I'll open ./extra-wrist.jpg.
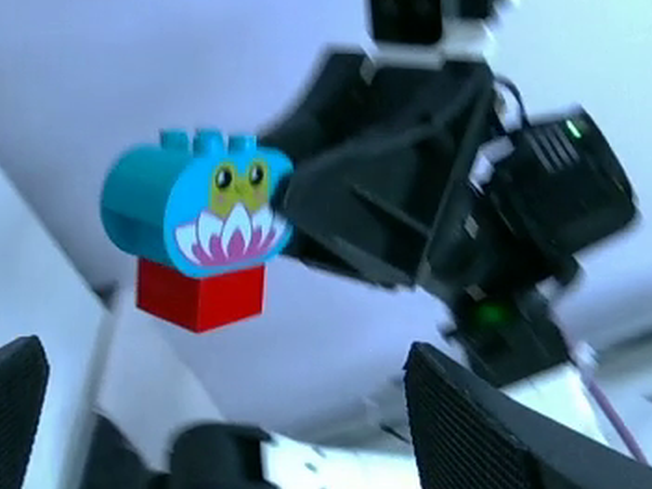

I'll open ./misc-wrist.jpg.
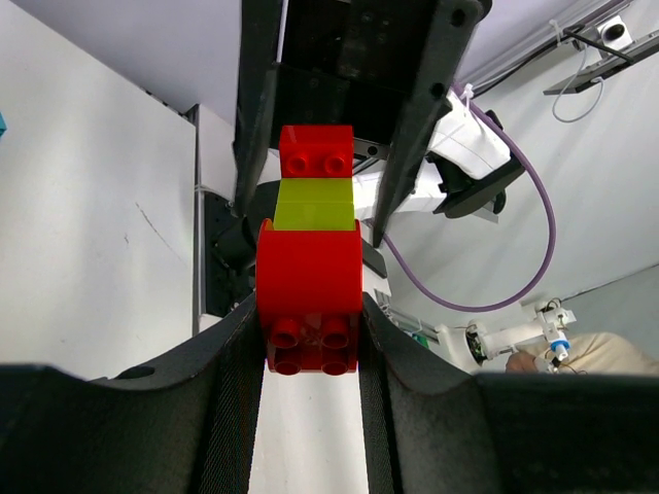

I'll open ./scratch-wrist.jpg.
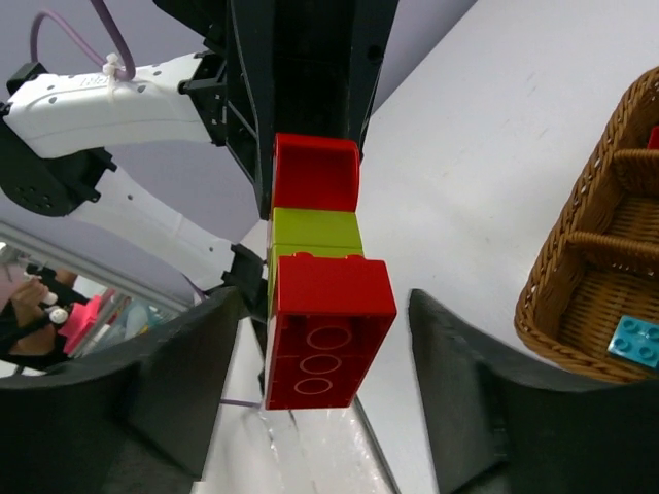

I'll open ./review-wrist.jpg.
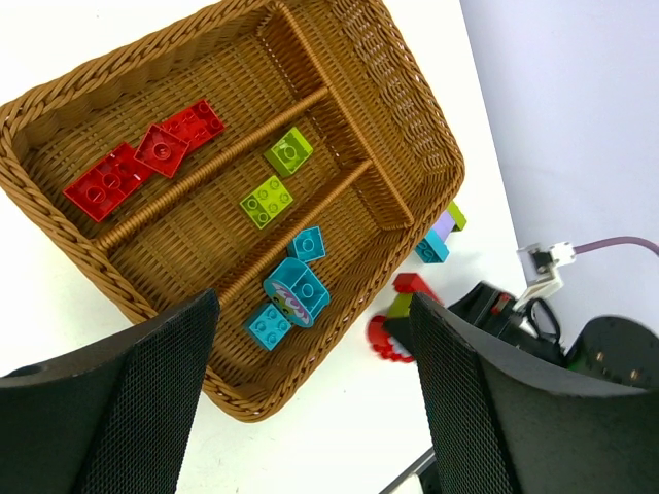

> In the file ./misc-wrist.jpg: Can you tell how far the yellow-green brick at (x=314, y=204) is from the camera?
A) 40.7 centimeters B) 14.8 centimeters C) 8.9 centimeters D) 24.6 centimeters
B
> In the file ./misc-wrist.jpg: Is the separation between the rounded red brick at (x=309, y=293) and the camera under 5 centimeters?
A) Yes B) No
B
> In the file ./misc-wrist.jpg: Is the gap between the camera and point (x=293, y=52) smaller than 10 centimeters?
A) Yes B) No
B
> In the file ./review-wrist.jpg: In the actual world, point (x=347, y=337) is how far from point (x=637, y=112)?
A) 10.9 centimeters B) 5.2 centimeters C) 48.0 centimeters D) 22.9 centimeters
C
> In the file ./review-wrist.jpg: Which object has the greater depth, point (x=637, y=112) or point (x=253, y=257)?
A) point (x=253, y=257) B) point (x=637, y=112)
B
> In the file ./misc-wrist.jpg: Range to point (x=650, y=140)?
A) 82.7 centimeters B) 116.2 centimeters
B
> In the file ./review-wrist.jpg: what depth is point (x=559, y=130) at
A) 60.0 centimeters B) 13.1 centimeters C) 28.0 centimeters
A
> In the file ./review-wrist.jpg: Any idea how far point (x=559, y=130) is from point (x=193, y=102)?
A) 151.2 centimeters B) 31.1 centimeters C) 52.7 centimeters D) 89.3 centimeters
C
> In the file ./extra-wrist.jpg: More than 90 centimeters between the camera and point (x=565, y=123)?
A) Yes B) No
B
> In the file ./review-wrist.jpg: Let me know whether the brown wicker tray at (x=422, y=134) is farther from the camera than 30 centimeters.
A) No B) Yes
B
